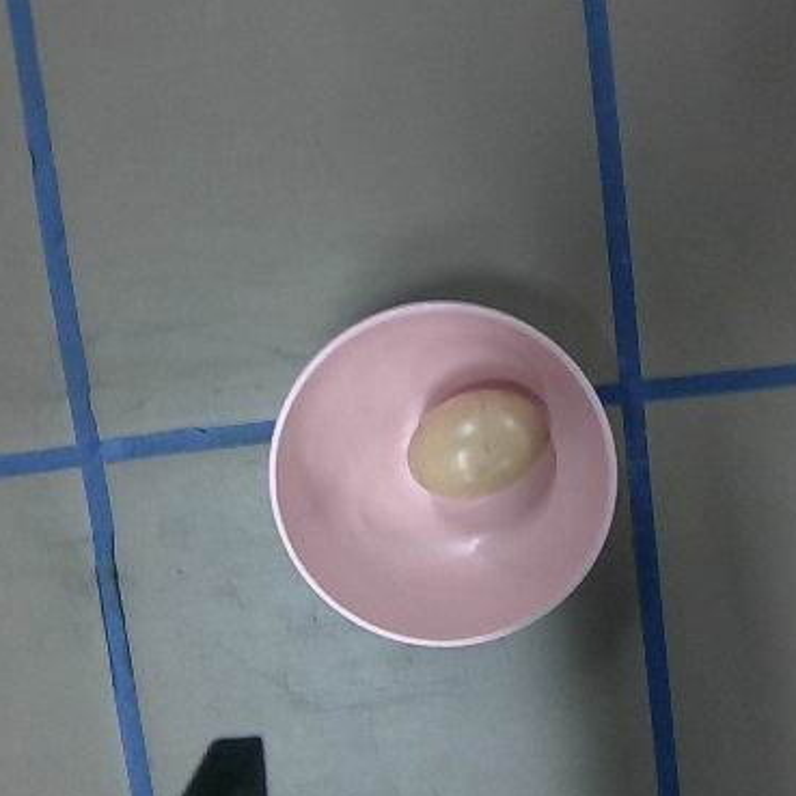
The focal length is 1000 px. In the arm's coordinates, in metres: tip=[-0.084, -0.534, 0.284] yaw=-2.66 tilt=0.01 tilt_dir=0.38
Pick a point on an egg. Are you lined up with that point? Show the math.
Egg: at (475, 441)
Where the gripper would land: (519, 471)
Gap right in the picture ~ -0.018 m
Gap up in the picture ~ 0.013 m
Picture right, in the arm's axes = (cos(yaw), sin(yaw)) = (cos(-2.66), sin(-2.66)) = (-0.886, -0.463)
Picture up, in the arm's axes = (-sin(yaw), cos(yaw)) = (0.463, -0.886)
Move = gap right * picture right + gap up * picture up = -0.018 * (-0.886, -0.463) + 0.013 * (0.463, -0.886) = (0.022, -0.003) m
Target = tip + move = (-0.084, -0.534) + (0.022, -0.003) = (-0.062, -0.537) m
Length of the move = sqrt(0.022**2 + (-0.003)**2) = 0.022 m
Lined up (within 0.02 m)? 0.022 >= 0.02, so no
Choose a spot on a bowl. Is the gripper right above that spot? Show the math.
Bowl: at (432, 570)
Where the gripper would land: (519, 471)
Gap right in the picture ~ -0.037 m
Gap up in the picture ~ -0.045 m
Picture right, in the arm's axes = (cos(yaw), sin(yaw)) = (cos(-2.66), sin(-2.66)) = (-0.886, -0.463)
Picture up, in the arm's axes = (-sin(yaw), cos(yaw)) = (0.463, -0.886)
Move = gap right * picture right + gap up * picture up = -0.037 * (-0.886, -0.463) + (-0.045) * (0.463, -0.886) = (0.012, 0.057) m
Target = tip + move = (-0.084, -0.534) + (0.012, 0.057) = (-0.072, -0.477) m
Length of the move = sqrt(0.012**2 + 0.057**2) = 0.058 m
Lined up (within 0.02 m)? 0.058 >= 0.02, so no
